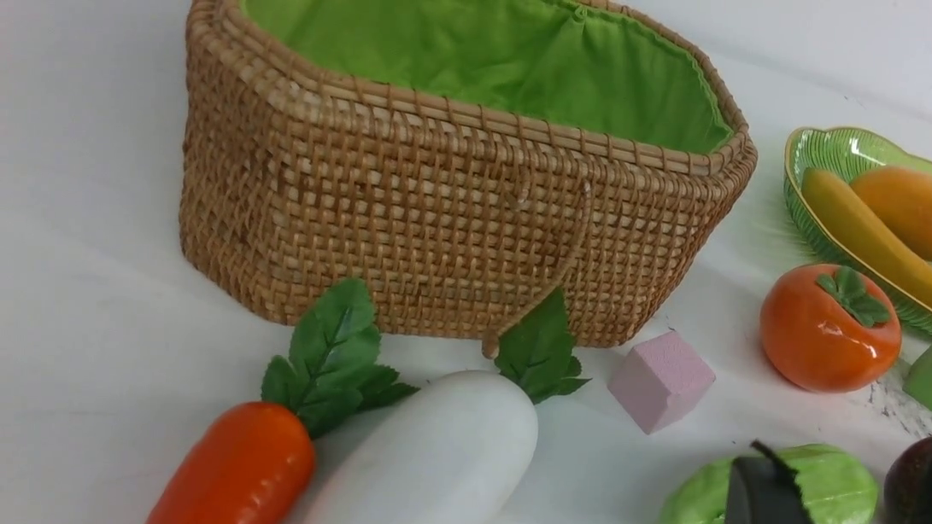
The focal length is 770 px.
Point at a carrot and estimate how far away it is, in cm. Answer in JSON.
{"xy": [241, 479], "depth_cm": 26.3}
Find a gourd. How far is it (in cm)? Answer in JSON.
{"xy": [407, 502], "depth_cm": 27.1}
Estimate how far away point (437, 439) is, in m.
0.290
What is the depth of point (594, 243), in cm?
36.3
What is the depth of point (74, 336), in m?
0.316
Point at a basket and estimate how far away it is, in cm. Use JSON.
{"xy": [468, 203], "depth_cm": 32.9}
